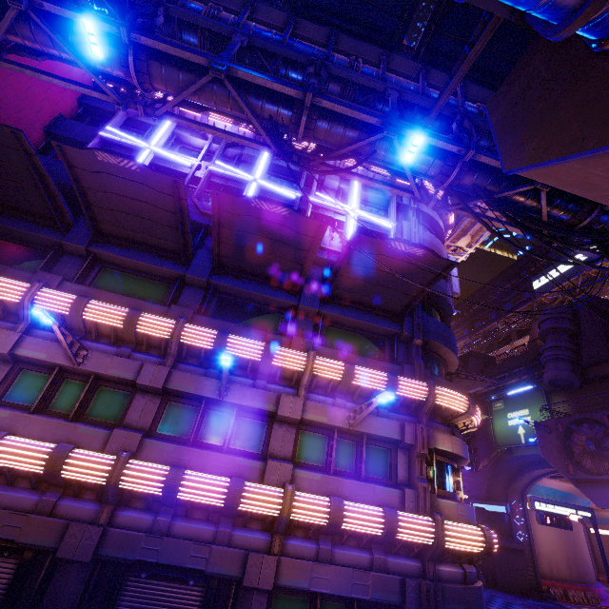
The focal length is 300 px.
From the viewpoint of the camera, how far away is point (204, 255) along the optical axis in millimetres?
13555

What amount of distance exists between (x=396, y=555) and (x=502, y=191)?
12502 millimetres

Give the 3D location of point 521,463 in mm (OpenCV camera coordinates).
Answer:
(24546, 17993, 34375)

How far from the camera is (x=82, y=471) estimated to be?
8656 mm

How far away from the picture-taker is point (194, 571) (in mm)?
8852

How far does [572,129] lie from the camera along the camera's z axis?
4.84 m

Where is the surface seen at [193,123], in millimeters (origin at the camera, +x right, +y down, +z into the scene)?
(-3533, -5776, 9703)

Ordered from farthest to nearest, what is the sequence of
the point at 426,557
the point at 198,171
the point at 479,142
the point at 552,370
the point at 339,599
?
the point at 552,370 > the point at 198,171 > the point at 479,142 > the point at 426,557 > the point at 339,599

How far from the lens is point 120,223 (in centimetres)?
1223

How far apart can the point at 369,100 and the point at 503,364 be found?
4260 cm

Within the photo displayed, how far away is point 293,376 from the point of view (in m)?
12.1

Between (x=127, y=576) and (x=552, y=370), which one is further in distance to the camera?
(x=552, y=370)

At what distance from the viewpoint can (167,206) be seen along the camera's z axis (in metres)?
11.1

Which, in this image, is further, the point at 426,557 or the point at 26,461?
the point at 426,557

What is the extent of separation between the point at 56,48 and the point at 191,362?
10363 mm

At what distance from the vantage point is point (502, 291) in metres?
60.6

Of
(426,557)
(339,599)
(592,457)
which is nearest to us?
(339,599)

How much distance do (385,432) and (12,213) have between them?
56.6 ft

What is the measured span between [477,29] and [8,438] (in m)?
15.2

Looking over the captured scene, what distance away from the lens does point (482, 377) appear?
19125 millimetres

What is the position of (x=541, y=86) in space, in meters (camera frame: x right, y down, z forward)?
(4.51, -4.15, 5.79)

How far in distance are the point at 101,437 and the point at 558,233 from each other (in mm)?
15892
